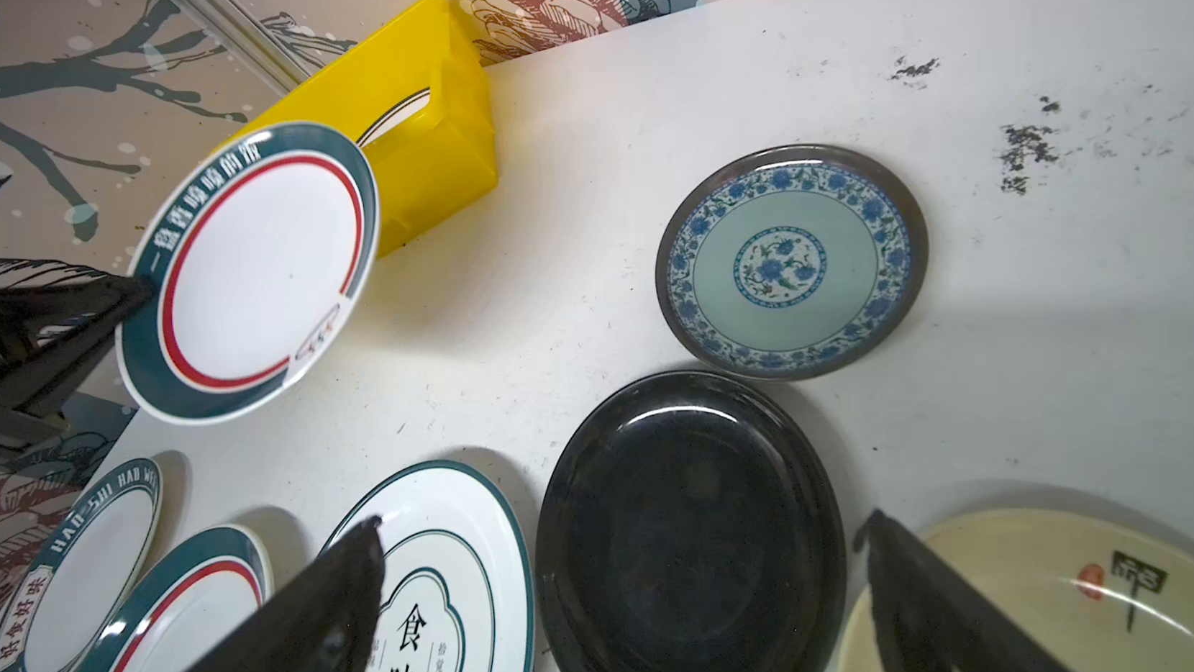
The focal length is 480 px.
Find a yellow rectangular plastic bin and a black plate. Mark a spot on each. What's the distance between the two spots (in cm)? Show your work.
Yellow rectangular plastic bin: at (425, 142), depth ~ 41.1 cm
Black plate: at (689, 559), depth ~ 23.4 cm
Gap across the image ~ 30.6 cm
Depth gap = 41.1 - 23.4 = 17.7 cm
Distance = sqrt(gap across the image**2 + depth gap**2) = sqrt(30.6**2 + 17.7**2) = 35.4 cm
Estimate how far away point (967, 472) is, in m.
0.208
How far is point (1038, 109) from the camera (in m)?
0.277
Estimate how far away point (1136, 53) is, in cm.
26.9
